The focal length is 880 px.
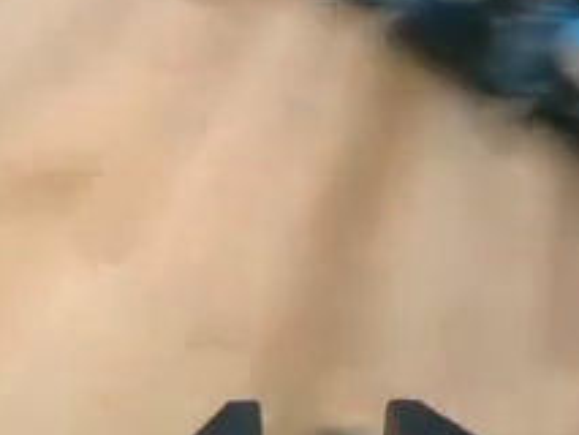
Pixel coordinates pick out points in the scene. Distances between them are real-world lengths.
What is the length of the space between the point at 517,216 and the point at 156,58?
0.778 ft

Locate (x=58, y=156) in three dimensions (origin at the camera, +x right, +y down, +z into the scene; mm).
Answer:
(-102, -26, 385)

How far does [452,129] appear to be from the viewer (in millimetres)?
570

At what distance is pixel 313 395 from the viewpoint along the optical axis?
37.0 centimetres

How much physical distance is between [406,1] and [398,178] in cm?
16.6

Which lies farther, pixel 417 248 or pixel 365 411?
pixel 417 248

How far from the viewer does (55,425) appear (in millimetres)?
301

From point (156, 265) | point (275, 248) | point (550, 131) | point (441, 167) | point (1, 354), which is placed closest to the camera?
point (1, 354)

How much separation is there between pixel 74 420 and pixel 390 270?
195 millimetres

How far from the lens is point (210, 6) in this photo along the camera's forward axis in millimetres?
523

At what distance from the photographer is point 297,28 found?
555 mm

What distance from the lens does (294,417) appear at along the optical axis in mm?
357

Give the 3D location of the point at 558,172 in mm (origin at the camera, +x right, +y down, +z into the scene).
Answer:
(180, -29, 603)

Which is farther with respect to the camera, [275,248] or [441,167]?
[441,167]

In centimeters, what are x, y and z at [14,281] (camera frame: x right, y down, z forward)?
(-10.5, 2.5, 33.1)

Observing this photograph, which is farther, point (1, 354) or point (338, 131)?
point (338, 131)

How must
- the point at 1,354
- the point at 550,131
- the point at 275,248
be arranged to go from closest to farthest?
the point at 1,354 → the point at 275,248 → the point at 550,131

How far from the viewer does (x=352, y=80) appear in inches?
21.59

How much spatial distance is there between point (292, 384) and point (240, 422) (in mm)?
276

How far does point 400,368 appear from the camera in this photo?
0.407 m

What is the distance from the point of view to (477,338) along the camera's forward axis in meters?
0.447

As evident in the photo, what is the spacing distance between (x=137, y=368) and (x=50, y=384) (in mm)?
36

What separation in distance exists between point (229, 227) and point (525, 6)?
301mm
